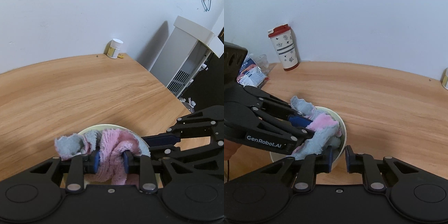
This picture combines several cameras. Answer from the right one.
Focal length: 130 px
How long would a straight line from point column 333, row 100 to the red-lidded patterned tumbler at column 284, row 48 be?
A. 41.8 cm
B. 29.2 cm
C. 59.7 cm
D. 85.4 cm
B

I want to know how far the red-lidded patterned tumbler at column 284, row 48 is from the camera.
A. 41.1 cm
B. 177.0 cm
C. 85.3 cm
D. 19.8 cm
A

Q: distance between point column 382, row 168 and the plastic packet at column 251, row 76?
A. 21.1 cm
B. 50.8 cm
C. 13.6 cm
D. 32.7 cm
B

Let me know the depth of the plastic packet at column 251, row 76.
A. 27.0 cm
B. 39.8 cm
B

Distance of point column 345, row 100 from the lens?
A. 102.4 cm
B. 56.5 cm
C. 31.2 cm
D. 185.6 cm
C

distance point column 269, row 176 and point column 345, row 100
A. 14.4 cm
B. 7.8 cm
C. 4.2 cm
D. 26.6 cm
D

Is point column 333, row 100 or point column 436, row 204 the nearer one?
A. point column 436, row 204
B. point column 333, row 100
A

